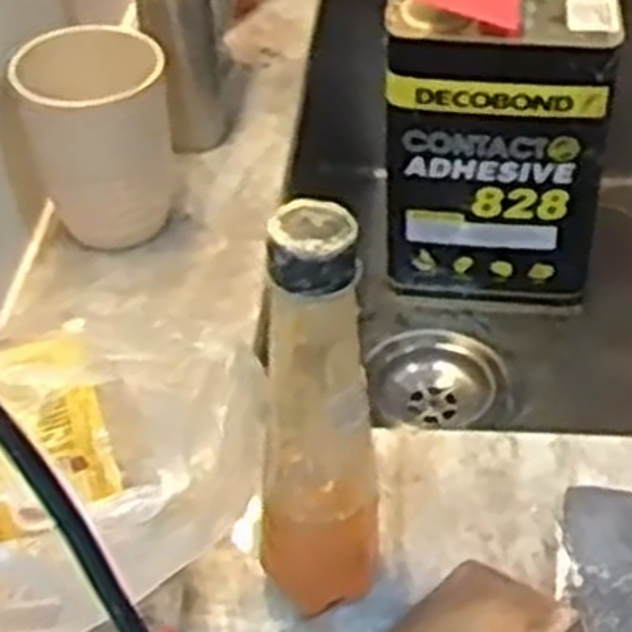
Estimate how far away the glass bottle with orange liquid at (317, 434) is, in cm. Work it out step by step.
Endpoints: (320, 199), (317, 615)
Real size ≈ 15.5 cm
Apparent size = √((320 - 317)² + (615 - 199)²) = 416 px
Focal length ≈ 1180 px
Depth = focal length · real size / apparent size = 1180 · 15.5 / 416 = 44.0 cm
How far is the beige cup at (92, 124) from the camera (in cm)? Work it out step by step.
Endpoints: (94, 24), (94, 249)
Real size ≈ 12.2 cm
Apparent size = 249 - 24 = 225 px
Depth = focal length · real size / apparent size = 1180 · 12.2 / 225 = 64.0 cm
